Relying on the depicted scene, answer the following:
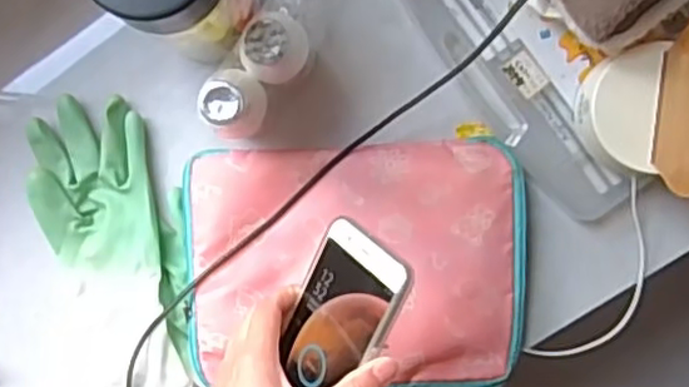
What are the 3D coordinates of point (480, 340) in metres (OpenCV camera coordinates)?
(0.110, 0.120, 0.647)

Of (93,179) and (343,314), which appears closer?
(343,314)

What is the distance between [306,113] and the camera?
25.81 inches

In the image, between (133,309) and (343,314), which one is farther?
(133,309)

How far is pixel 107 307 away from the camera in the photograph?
65.5 centimetres

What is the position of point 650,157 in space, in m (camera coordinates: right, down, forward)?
(0.222, -0.026, 0.596)

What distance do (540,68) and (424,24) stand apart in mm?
98

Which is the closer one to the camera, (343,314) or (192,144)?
(343,314)

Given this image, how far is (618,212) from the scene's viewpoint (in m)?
0.657

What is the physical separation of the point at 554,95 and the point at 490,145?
66mm

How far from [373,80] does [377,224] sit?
12.6 cm

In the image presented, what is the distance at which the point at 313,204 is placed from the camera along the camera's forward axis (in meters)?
0.631

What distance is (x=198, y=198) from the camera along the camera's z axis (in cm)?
63.3

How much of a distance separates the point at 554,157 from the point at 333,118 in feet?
0.601

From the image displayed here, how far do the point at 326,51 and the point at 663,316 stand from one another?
76.8 centimetres

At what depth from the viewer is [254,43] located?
517mm

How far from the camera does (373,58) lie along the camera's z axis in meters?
0.657

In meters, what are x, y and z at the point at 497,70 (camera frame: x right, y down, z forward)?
(0.121, -0.098, 0.640)

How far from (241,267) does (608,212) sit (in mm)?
303

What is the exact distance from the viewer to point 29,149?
0.647m

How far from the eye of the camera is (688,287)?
116.1 centimetres
